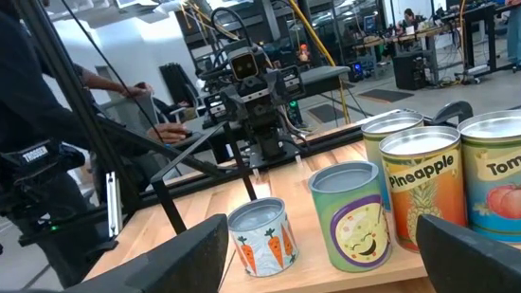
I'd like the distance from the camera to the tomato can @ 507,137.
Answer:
around 22.9 cm
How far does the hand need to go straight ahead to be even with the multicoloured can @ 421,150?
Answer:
around 15.6 cm
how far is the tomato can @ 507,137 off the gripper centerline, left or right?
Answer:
14.7 cm to the right
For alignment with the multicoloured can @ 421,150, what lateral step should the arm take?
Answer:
9.4 cm to the right
